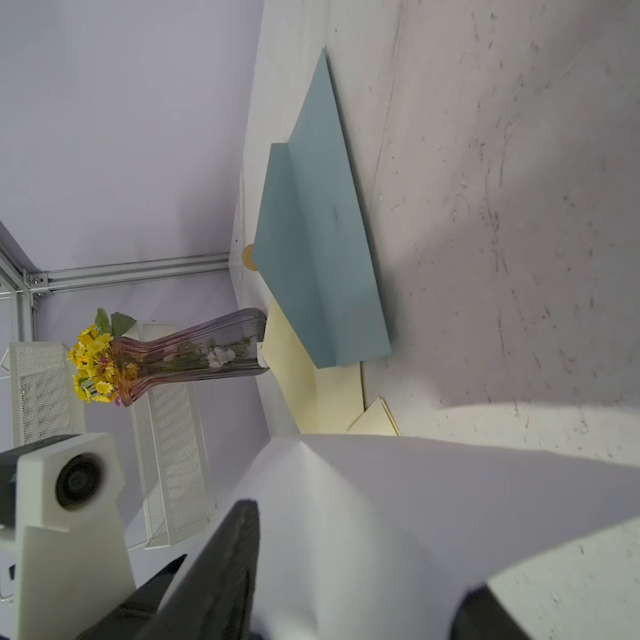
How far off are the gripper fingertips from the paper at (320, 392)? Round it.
12 inches
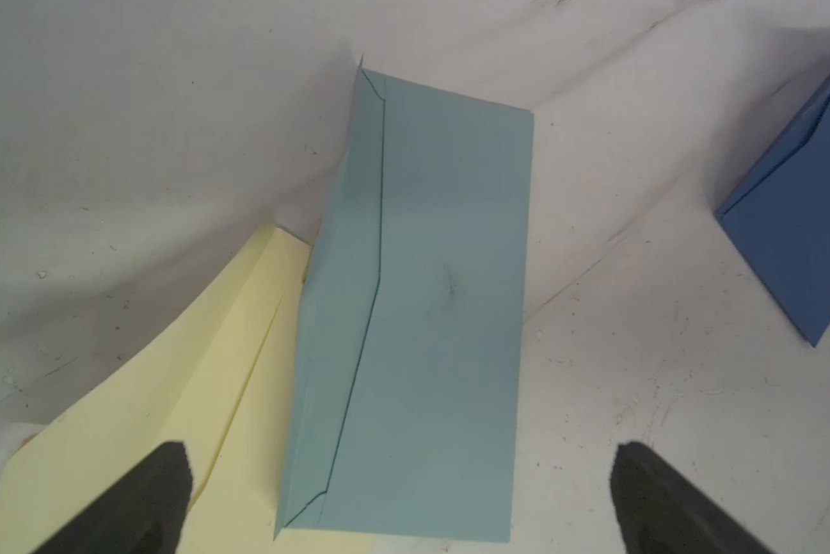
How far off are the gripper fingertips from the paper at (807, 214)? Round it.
15 inches
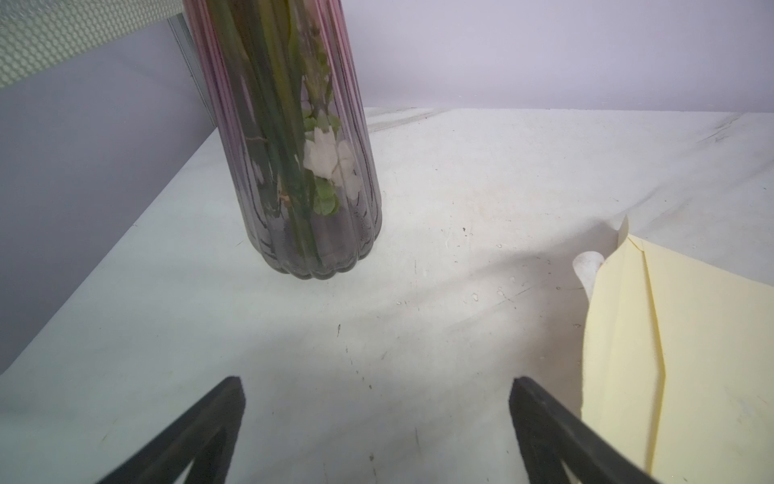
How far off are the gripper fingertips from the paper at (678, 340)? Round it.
8 inches
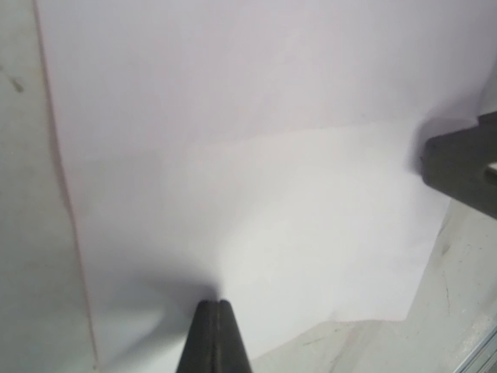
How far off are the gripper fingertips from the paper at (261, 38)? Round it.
3 inches
